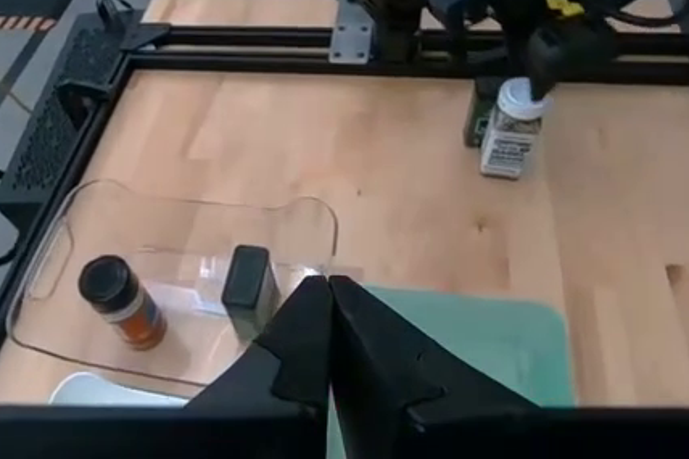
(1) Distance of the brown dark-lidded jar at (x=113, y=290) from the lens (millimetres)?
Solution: approx. 422 millimetres
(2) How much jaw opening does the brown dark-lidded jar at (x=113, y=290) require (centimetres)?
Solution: approx. 4.1 centimetres
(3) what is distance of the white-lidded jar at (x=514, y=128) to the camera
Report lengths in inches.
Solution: approx. 19.9 inches
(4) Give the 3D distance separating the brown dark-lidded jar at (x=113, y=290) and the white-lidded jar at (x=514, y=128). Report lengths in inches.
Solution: approx. 15.8 inches
